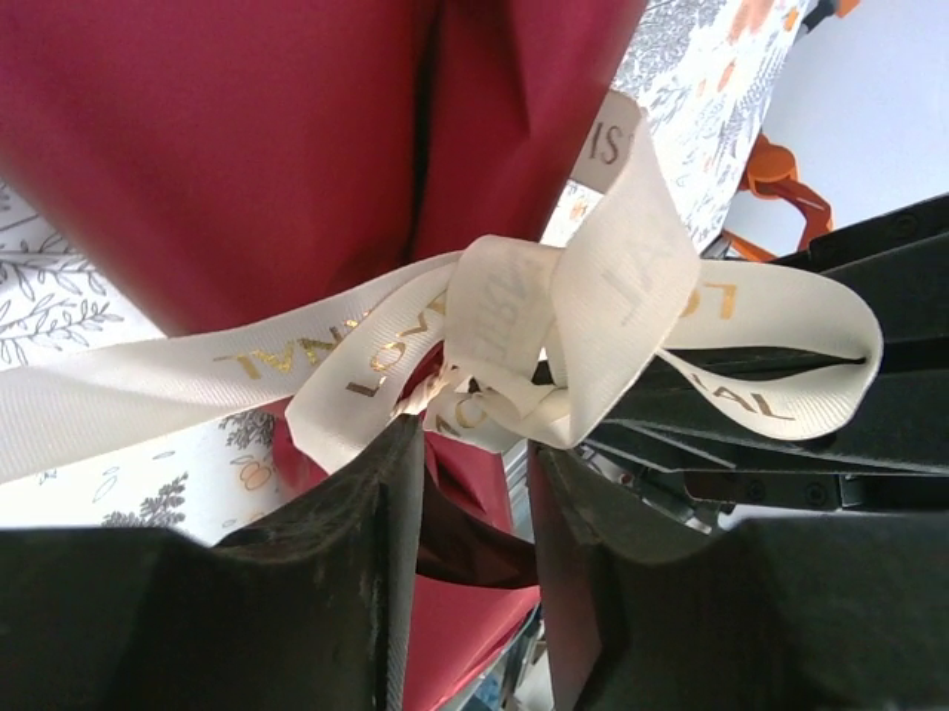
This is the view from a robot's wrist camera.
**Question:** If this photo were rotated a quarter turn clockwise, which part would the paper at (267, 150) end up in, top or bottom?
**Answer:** top

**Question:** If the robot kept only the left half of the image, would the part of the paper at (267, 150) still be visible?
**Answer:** yes

